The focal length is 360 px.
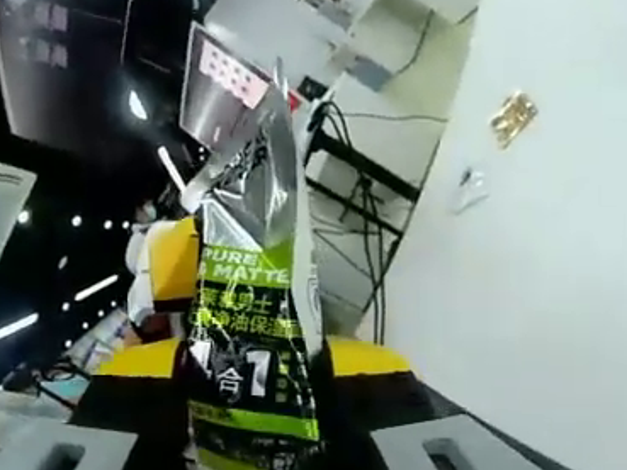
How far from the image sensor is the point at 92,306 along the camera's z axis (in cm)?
452.6

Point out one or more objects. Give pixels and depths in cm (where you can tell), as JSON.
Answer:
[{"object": "clear sachet", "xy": [469, 187]}, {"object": "table", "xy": [622, 228]}, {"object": "gold sachet", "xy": [514, 117], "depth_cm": 35.2}]

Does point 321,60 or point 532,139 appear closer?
point 532,139

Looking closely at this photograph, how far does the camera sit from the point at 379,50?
3392mm

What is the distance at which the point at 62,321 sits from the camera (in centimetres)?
429.8

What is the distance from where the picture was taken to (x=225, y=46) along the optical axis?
0.496 m

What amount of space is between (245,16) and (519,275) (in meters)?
4.940

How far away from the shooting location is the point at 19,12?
39.6 centimetres

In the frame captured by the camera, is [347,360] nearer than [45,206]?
Yes

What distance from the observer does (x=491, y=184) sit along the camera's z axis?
1.155ft

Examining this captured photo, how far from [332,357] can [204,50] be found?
0.578m

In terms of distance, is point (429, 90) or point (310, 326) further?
point (429, 90)

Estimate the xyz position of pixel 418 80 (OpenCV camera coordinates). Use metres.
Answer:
(1.019, -1.377, 3.014)

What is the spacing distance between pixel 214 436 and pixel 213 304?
0.039 metres

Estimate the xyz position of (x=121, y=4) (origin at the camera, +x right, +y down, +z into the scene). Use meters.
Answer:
(-0.299, -0.369, 0.429)

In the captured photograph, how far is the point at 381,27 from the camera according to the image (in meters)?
3.238

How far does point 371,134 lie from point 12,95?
179.0 centimetres

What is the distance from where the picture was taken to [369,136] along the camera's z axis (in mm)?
2005
